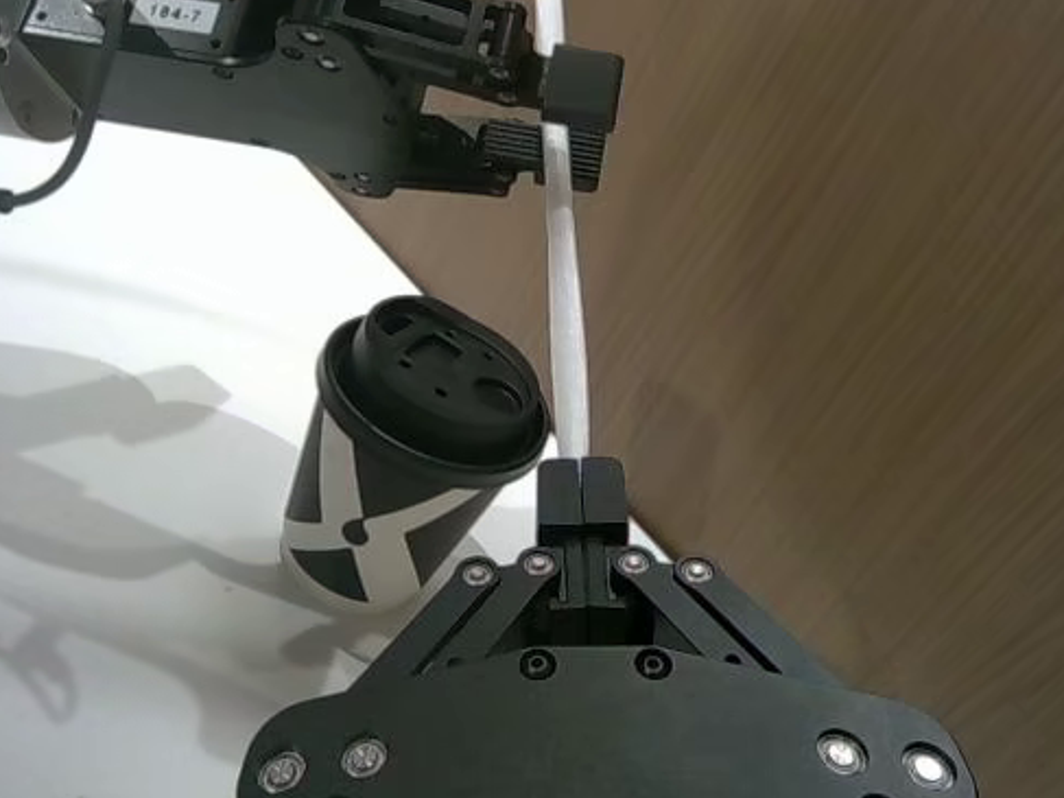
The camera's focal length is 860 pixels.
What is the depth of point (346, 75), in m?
0.20
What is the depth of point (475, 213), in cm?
55.2
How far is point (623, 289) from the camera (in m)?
0.48
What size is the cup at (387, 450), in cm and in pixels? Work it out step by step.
Real size ~ 11.9 cm
Opposite edges: (287, 563), (492, 333)
Size in the image = sqrt((492 - 287)**2 + (563 - 333)**2) = 308 px
